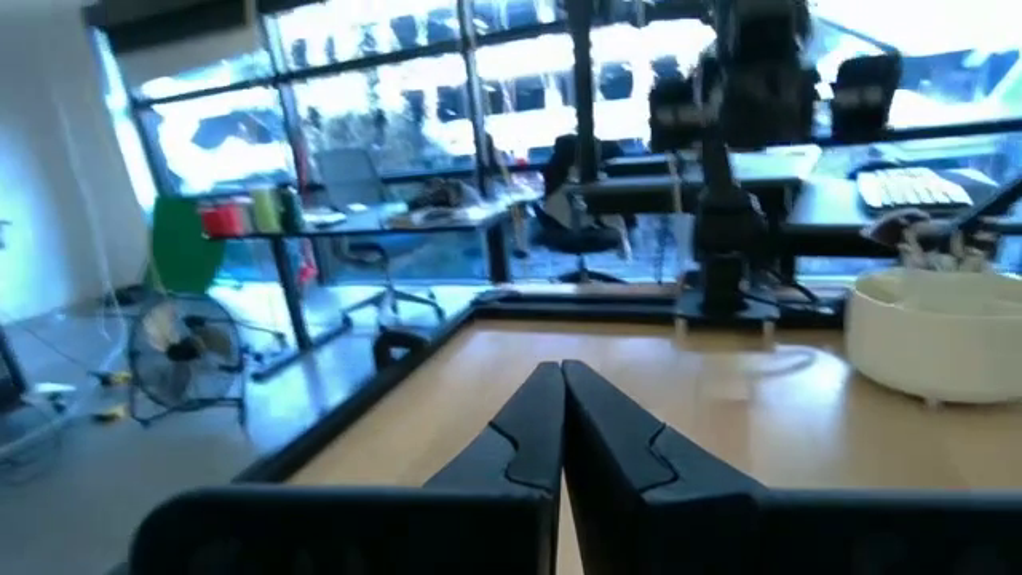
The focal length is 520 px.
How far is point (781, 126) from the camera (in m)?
0.394
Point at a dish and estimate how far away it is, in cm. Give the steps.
Position in the image: (931, 333)
Edge pixels: (933, 272), (933, 403)
Apparent size = 403 − 272 = 131 px
Real size ≈ 11.9 cm
Depth = focal length × real size / apparent size = 520 × 11.9 / 131 = 47.2 cm
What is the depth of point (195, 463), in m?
2.177
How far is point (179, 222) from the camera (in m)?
2.794
